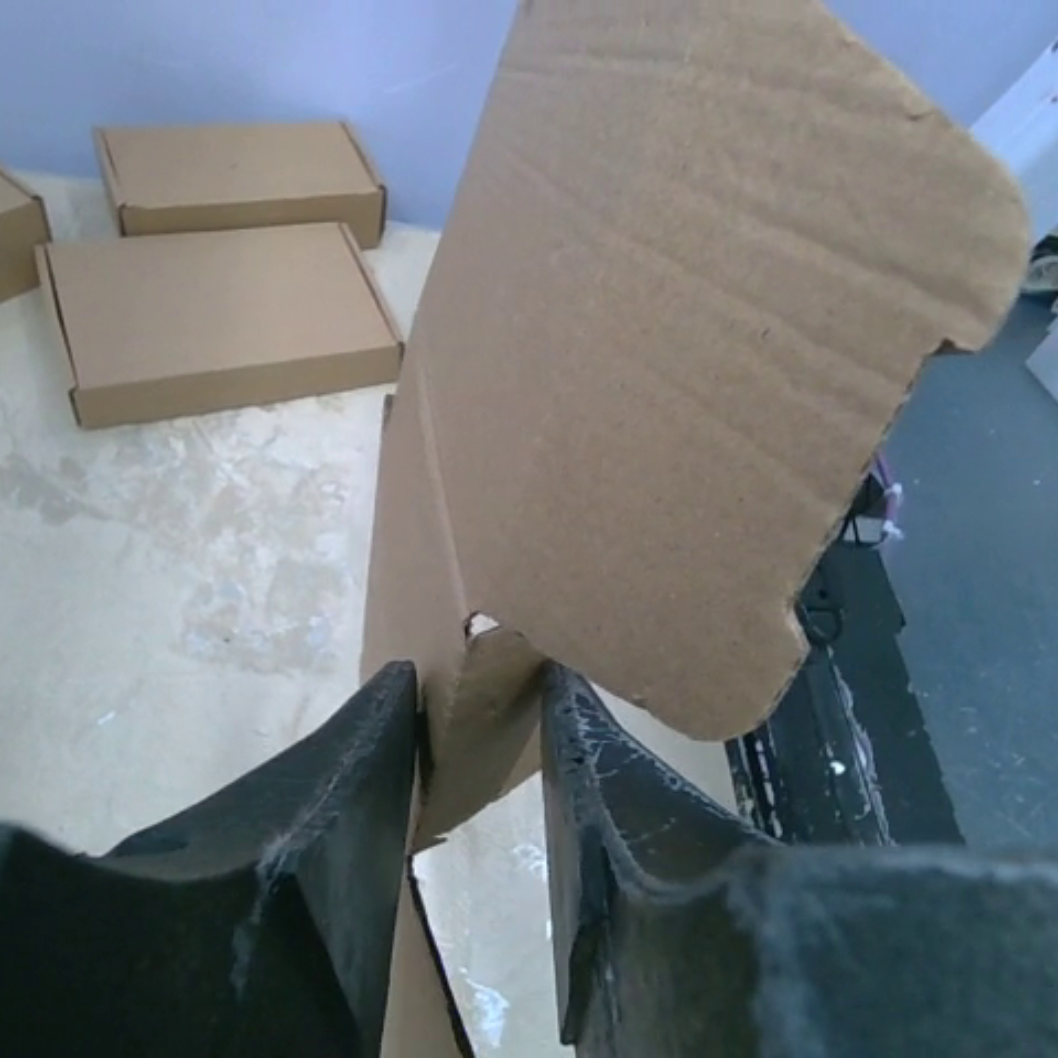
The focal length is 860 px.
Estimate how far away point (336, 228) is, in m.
0.62
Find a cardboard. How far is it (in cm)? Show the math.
Position in the image: (179, 325)
Opposite edges: (63, 338), (380, 298)
Size in the image = √((380 - 63)² + (338 - 298)²) = 320 px
Physical size ≈ 19.7 cm
Depth = focal length · physical size / size in the image = 860 · 19.7 / 320 = 52.9 cm
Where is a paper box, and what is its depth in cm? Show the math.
Position in the image: (175, 177)
Opposite edges: (106, 185), (382, 185)
Size in the image = 382 - 106 = 276 px
Physical size ≈ 18.6 cm
Depth = focal length · physical size / size in the image = 860 · 18.6 / 276 = 58.0 cm
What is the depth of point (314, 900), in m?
0.07
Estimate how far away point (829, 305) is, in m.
0.09
